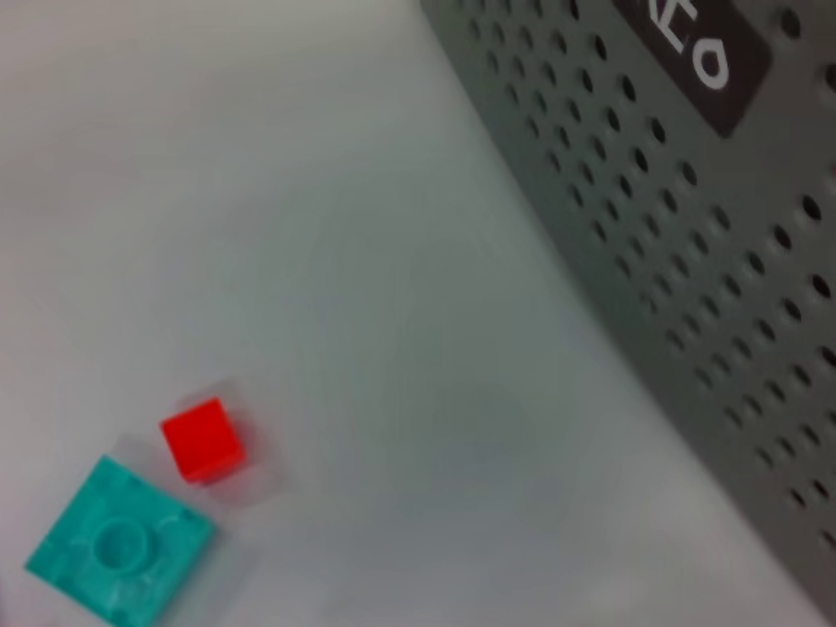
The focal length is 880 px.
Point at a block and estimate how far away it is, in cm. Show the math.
Position in the image: (122, 549)
Edges: (65, 509), (179, 584)
Size in pixels = √((179 - 65)² + (584 - 509)²) = 136 px
Real size ≈ 3.3 cm
Depth = focal length · real size / size in pixels = 880 · 3.3 / 136 = 21.4 cm
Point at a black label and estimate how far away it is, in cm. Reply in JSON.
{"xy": [706, 44], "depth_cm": 13.2}
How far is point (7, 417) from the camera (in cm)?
22.7
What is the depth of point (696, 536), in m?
0.216
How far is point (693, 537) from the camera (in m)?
0.216
